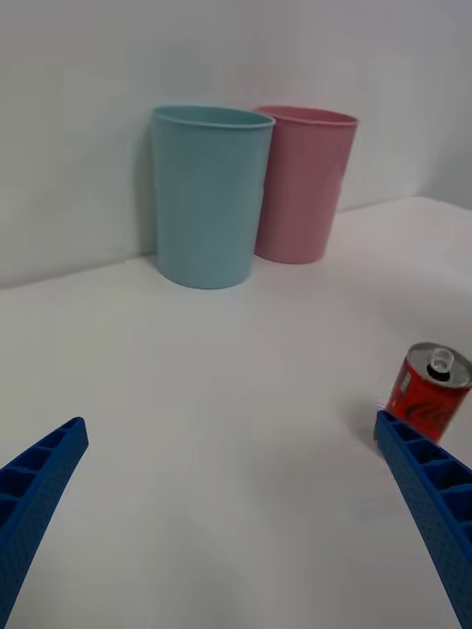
I want to know how far the can at [429, 391] is from the camera. (Unit: cm) Format: JSON
Answer: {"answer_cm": 29.3}
Distance from camera to the point at [231, 249]: does it exceed 130cm? Format: JSON
Answer: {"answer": false}
Could you estimate how far the light blue bin at [210, 195] is from the camera? (Unit: cm) Format: JSON
Answer: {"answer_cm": 48.2}
How far into the scene is the point at [124, 542], counting from the camera? (Unit: cm) Format: JSON
Answer: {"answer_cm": 26.6}
how far is the can at [429, 391] from the light blue bin at [210, 195] in real life
(Unit: cm) Format: JSON
Answer: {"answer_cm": 33.4}
